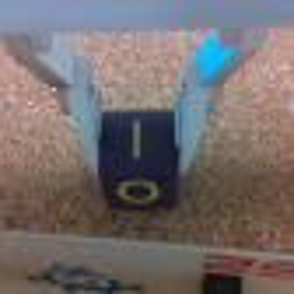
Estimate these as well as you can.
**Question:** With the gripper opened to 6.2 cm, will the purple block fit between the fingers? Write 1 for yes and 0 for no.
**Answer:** 1

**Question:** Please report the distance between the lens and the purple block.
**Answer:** 17.6 cm

